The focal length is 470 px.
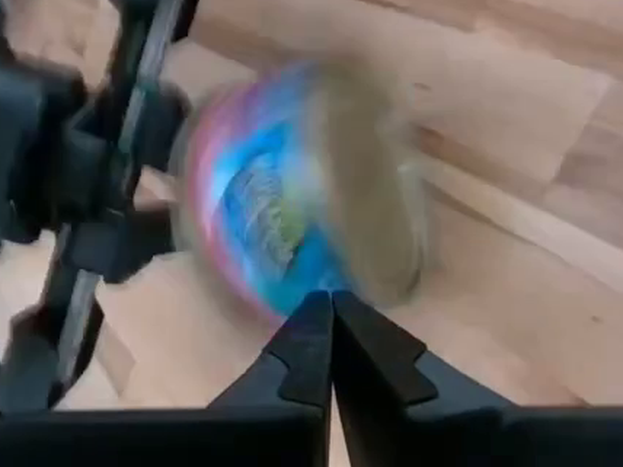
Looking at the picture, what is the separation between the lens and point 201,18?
264mm

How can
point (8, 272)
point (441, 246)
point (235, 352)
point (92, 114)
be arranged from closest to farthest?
1. point (92, 114)
2. point (441, 246)
3. point (235, 352)
4. point (8, 272)

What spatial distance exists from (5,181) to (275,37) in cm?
15.0

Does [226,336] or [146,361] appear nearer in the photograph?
[226,336]

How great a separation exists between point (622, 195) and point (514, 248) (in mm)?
34

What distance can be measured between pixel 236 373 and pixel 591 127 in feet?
0.60

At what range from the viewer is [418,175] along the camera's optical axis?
0.18 m

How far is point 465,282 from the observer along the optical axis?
0.17 m

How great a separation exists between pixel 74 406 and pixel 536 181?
334 mm

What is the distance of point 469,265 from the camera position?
0.17 metres

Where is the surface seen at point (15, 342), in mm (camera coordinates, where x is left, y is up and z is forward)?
(105, -39, 162)

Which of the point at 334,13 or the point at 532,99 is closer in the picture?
the point at 532,99

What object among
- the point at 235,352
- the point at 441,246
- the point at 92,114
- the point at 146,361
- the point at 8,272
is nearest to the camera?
the point at 92,114

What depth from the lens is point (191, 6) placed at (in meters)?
0.20

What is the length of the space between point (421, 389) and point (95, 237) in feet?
0.42

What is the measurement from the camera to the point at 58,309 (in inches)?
6.41

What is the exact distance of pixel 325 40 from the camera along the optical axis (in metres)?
0.21

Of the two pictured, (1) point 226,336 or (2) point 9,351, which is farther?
(1) point 226,336

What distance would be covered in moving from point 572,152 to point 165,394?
23.7 cm

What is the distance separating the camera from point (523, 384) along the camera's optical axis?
0.16 metres

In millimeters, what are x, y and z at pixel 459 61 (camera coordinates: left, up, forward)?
(-54, 63, 174)

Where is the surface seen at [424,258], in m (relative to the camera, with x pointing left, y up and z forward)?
(-0.042, -0.009, 0.179)

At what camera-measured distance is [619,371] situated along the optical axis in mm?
142
